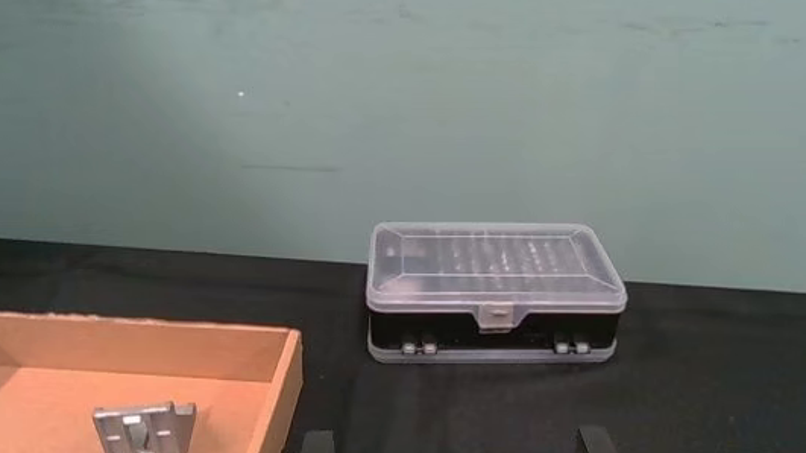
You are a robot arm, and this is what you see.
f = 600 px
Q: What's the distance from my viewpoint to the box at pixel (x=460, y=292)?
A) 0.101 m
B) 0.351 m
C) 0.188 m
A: B
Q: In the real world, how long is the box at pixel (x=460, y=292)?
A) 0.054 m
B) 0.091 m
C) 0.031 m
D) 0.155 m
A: D
